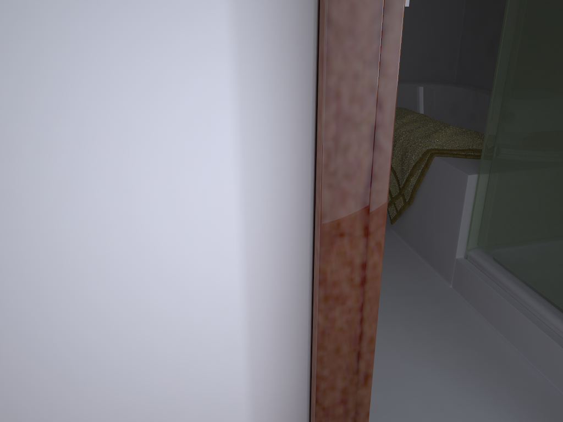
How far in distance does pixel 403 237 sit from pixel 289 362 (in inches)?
64.4

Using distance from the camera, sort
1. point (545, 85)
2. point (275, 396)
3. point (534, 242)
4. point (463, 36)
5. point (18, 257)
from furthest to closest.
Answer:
point (463, 36) → point (534, 242) → point (545, 85) → point (275, 396) → point (18, 257)

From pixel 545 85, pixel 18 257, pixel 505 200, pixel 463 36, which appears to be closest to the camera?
pixel 18 257

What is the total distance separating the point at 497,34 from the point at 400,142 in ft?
4.79

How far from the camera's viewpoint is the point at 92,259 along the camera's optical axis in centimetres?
54

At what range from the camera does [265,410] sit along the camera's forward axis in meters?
0.69

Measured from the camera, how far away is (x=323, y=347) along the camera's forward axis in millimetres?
599

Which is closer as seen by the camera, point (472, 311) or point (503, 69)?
point (503, 69)

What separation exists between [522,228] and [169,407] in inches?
50.6

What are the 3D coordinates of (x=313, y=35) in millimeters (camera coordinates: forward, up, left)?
(501, 180, -32)

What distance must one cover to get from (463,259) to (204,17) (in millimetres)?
1567

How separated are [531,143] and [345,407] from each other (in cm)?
114

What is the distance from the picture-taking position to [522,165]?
4.93 ft

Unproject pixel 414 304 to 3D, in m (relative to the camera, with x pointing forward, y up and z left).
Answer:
(1.76, -0.34, -0.48)

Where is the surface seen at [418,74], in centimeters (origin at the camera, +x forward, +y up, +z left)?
(339, 95, -95)

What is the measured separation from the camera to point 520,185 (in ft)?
4.99

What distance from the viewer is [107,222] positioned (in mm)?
525

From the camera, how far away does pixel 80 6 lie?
0.44m

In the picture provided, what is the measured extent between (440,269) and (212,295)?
151cm

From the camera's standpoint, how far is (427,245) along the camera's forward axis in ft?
6.57

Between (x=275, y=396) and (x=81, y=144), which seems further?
(x=275, y=396)

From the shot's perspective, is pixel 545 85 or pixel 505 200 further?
pixel 505 200

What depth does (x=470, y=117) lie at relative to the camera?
9.86ft
